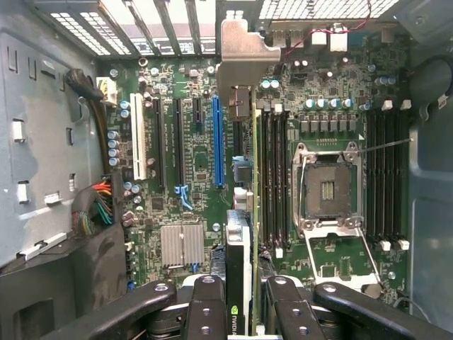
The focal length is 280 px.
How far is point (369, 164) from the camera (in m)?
0.297
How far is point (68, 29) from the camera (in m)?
0.213
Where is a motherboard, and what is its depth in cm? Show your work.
Position in the image: (326, 104)
Edge pixels: (121, 171), (406, 168)
Size in the image = √((406 − 121)² + (171 − 168)²) = 285 px
True size ≈ 30.7 cm
Depth = focal length × true size ÷ size in the image = 280 × 30.7 ÷ 285 = 30.2 cm
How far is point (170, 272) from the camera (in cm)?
29.7
